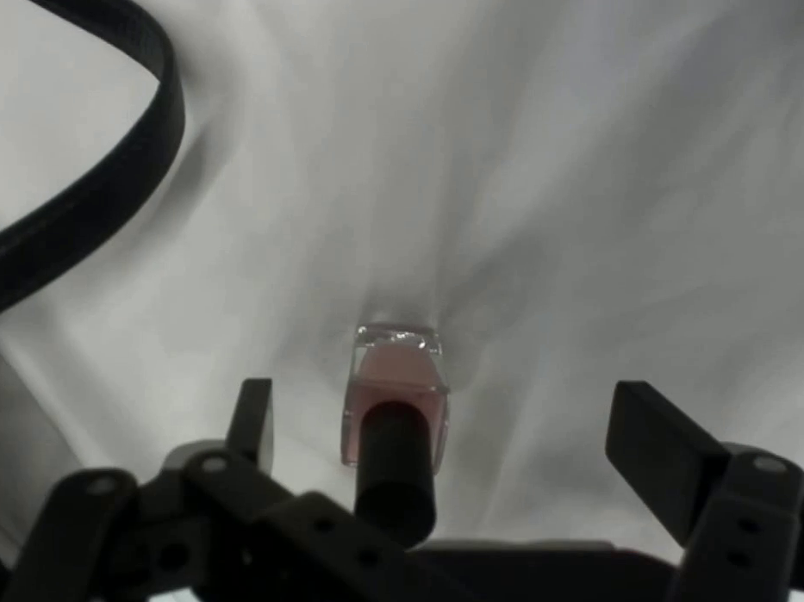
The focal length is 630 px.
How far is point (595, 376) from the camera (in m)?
0.198
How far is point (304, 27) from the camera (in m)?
0.176
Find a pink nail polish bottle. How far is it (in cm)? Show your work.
Pixel: (395, 373)
Opposite edges: (346, 392), (447, 400)
Apparent size = √((447 - 346)² + (400 - 392)²) = 101 px
Real size ≈ 2.6 cm
Distance = focal length × real size / apparent size = 630 × 2.6 / 101 = 16.2 cm
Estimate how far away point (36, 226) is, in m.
0.138
